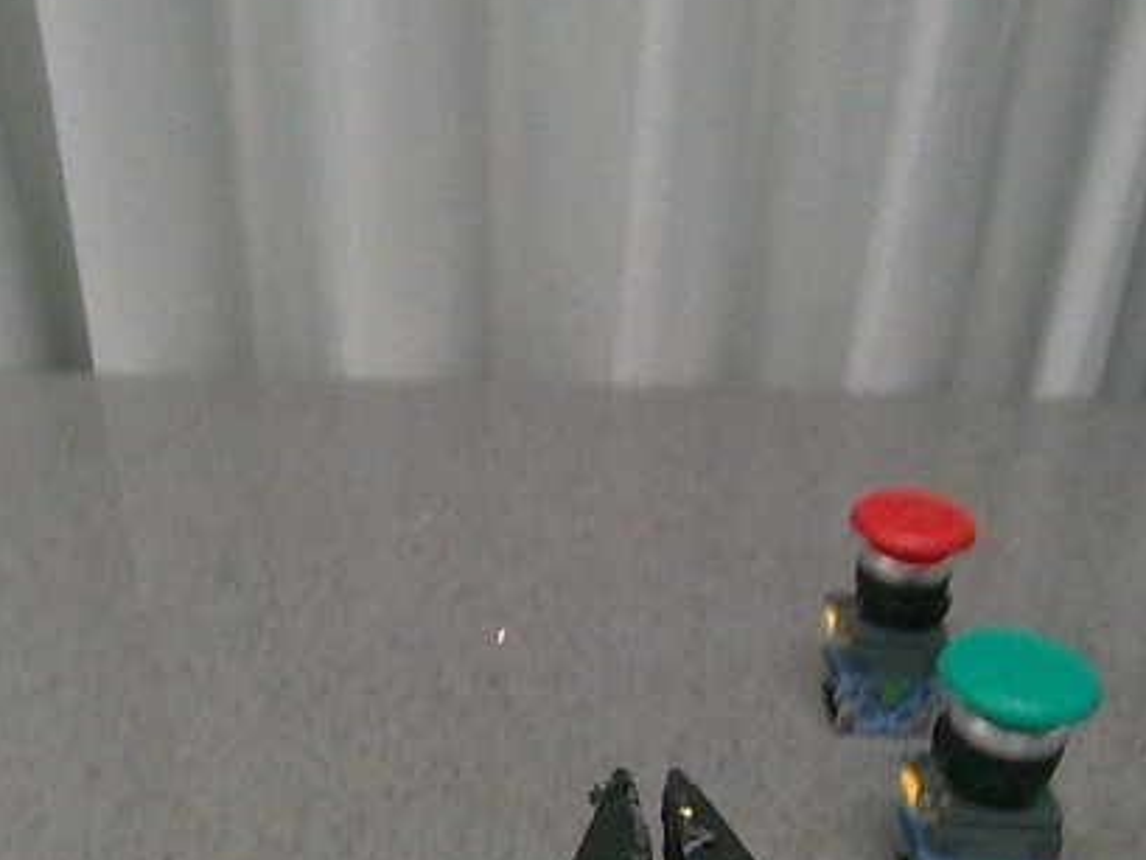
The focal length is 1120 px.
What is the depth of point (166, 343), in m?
0.68
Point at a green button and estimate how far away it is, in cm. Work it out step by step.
Pixel: (1026, 684)
Edge pixels: (942, 682), (1096, 682)
Apparent span = 1096 - 942 = 154 px
True span ≈ 3.5 cm
Distance = focal length · true span / apparent span = 1120 · 3.5 / 154 = 25.5 cm
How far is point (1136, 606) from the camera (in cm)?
44.7
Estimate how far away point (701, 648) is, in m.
0.41
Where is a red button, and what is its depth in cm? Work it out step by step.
Pixel: (909, 525)
Edge pixels: (855, 528), (973, 528)
Apparent span = 973 - 855 = 118 px
True span ≈ 3.5 cm
Distance = focal length · true span / apparent span = 1120 · 3.5 / 118 = 33.2 cm
